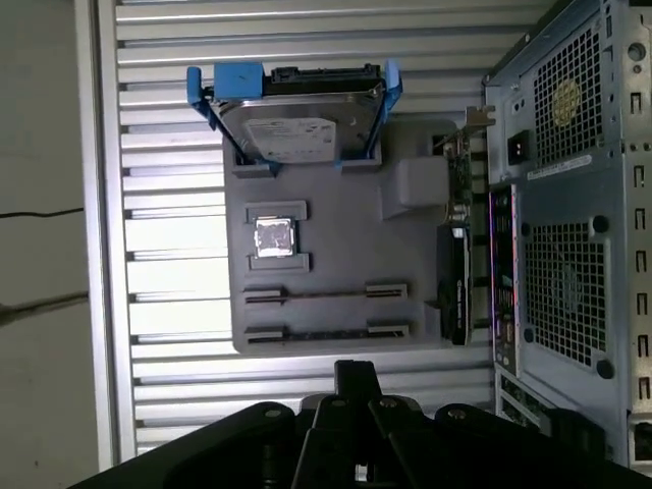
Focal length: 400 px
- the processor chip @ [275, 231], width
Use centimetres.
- ~3.4 centimeters
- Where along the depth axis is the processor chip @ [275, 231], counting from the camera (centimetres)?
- ~35.6 centimeters
